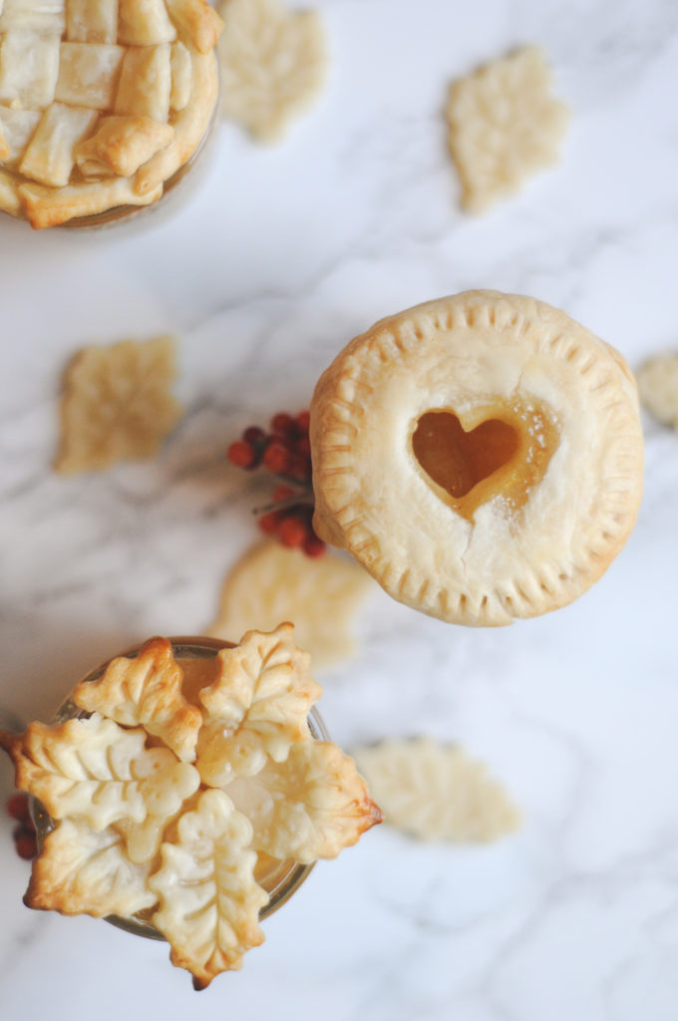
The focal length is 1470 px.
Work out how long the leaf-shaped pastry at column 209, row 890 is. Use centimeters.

5.3 cm

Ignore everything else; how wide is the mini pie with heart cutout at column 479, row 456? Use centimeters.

9.2 cm

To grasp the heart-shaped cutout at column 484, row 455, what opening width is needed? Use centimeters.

2.6 cm

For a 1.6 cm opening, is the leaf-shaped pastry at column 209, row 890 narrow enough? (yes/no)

no

